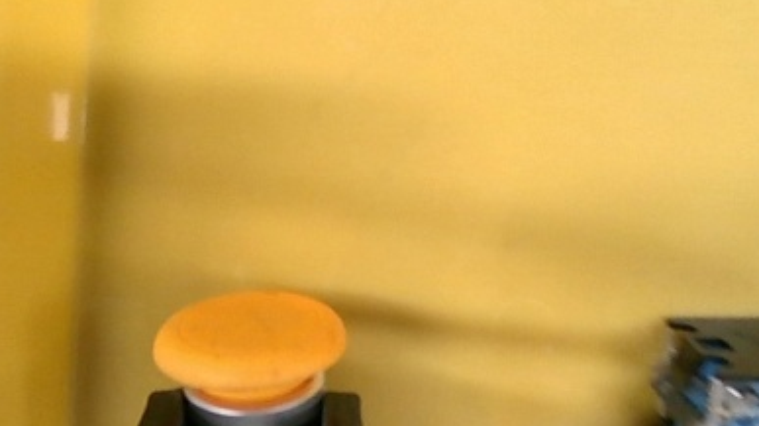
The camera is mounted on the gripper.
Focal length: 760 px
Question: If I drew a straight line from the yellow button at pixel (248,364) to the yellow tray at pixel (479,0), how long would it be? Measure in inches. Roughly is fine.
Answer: 4 in

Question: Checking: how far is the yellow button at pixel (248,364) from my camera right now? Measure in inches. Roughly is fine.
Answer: 6 in

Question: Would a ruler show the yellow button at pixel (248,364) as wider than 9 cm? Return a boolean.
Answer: false

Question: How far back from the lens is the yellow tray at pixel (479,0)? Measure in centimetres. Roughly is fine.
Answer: 16 cm

